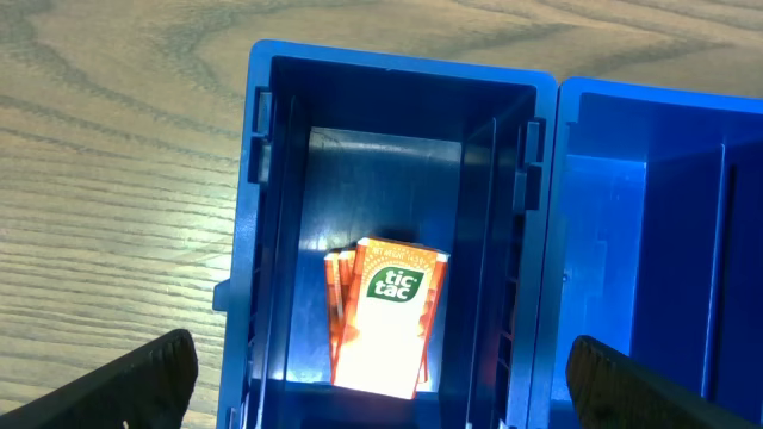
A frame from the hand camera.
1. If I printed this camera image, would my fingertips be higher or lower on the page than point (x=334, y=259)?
lower
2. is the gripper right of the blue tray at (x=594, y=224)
nope
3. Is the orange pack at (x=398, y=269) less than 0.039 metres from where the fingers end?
nope
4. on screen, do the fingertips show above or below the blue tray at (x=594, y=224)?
below
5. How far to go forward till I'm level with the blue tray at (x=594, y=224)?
about 115 millimetres
